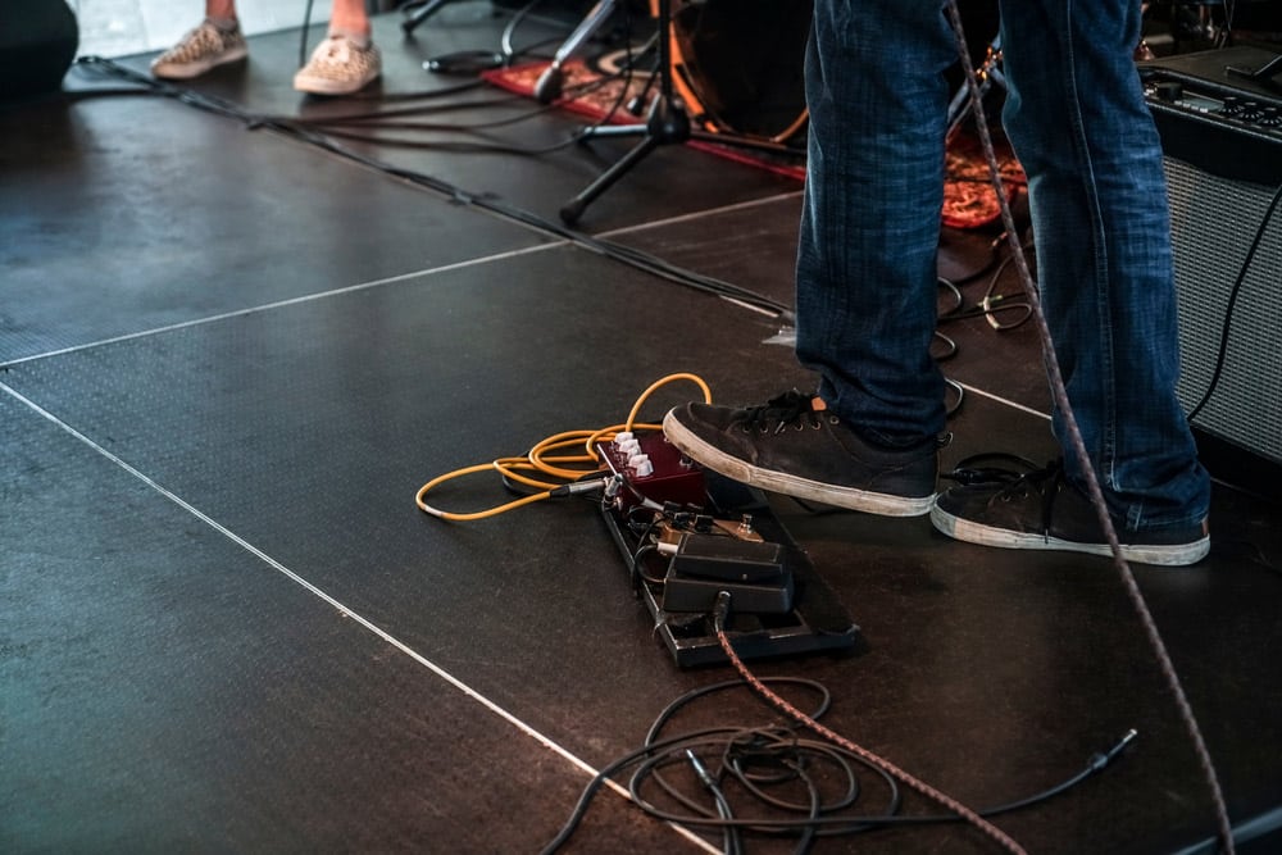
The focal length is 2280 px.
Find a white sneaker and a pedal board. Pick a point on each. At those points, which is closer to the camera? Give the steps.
White sneaker: at (200, 53), depth ≈ 435.8 cm
Pedal board: at (713, 558), depth ≈ 229.2 cm
Comparison: 229.2 < 435.8
Closer to the camera: pedal board
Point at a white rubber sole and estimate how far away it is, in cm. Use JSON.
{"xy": [1062, 545], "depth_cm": 242.9}
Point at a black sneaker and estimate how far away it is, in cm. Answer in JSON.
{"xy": [1054, 521], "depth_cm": 242.4}
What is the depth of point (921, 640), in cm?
229.7
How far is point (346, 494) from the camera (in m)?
2.570
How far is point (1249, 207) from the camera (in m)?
2.469
